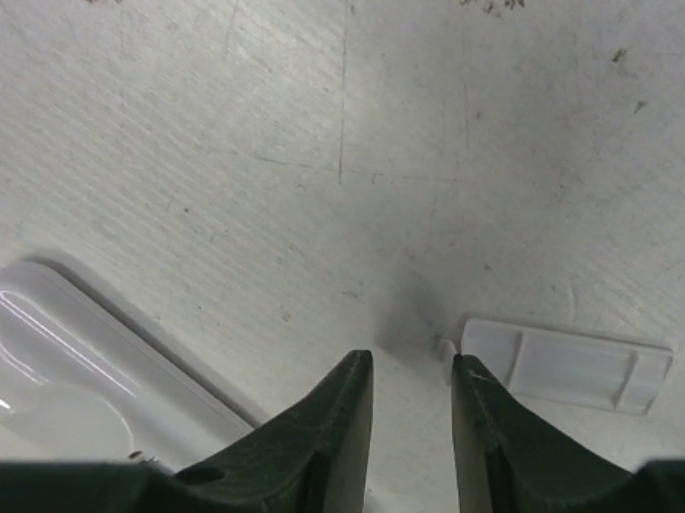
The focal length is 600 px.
<question>how big is the white battery cover located at x=570, y=367 lengthwise</question>
<answer>Tip to tip, the white battery cover located at x=570, y=367 measures about 56 mm.</answer>
<question>how far away is the white battery cover located at x=570, y=367 from the camera in this shot</question>
<answer>Along the camera's viewing axis, the white battery cover located at x=570, y=367 is 161 mm out.</answer>
